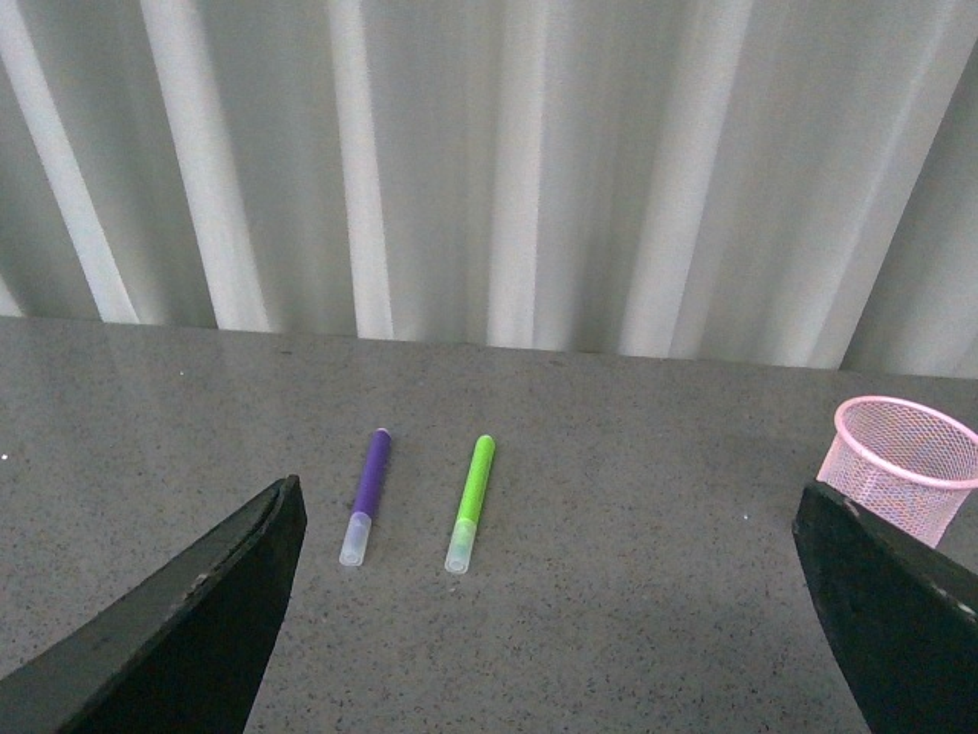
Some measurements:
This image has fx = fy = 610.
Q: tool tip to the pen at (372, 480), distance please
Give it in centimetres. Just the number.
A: 38.2
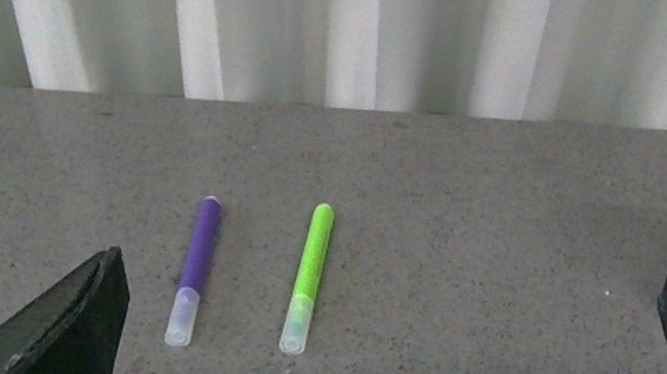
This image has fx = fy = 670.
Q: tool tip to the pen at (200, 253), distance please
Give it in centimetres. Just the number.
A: 38.2
